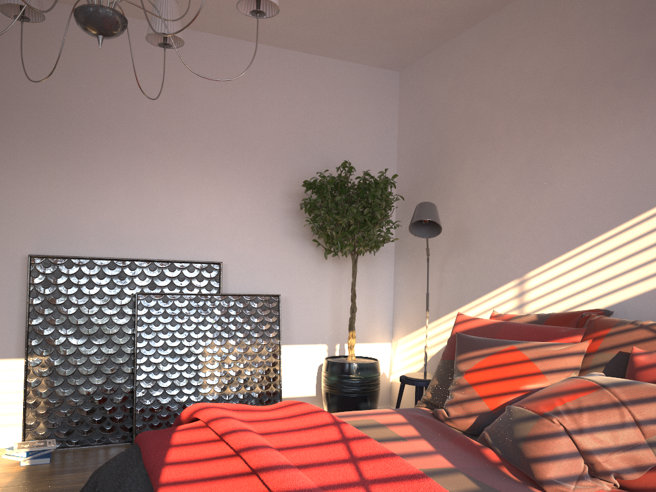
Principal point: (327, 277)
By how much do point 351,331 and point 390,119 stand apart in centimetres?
186

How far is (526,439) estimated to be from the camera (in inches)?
72.0

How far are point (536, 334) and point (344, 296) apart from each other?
211cm

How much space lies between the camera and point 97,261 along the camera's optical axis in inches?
149

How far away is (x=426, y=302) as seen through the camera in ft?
12.8

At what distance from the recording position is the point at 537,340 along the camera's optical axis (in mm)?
2676

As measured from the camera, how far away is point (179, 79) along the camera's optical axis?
4071 millimetres

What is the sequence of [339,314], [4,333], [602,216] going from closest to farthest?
[602,216], [4,333], [339,314]

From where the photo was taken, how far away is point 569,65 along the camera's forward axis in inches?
124

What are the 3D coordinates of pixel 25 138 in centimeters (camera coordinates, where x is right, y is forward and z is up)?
(-196, 367, 90)

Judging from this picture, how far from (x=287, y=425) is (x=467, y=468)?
2.15 feet

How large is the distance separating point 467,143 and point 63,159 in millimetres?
2733

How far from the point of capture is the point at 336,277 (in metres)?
4.59

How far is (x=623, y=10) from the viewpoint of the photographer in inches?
112

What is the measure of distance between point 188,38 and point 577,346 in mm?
3337

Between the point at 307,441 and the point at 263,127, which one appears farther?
the point at 263,127

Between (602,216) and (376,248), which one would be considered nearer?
(602,216)

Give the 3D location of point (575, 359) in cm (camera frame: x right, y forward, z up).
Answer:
(106, 243, -35)

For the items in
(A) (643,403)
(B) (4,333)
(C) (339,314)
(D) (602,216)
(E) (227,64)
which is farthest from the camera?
(C) (339,314)

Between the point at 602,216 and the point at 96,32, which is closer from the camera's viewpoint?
the point at 96,32

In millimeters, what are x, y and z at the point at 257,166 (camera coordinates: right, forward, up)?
(-538, 4308, 838)

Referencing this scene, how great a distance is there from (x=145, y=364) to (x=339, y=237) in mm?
1585

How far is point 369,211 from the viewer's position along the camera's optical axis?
4130 millimetres
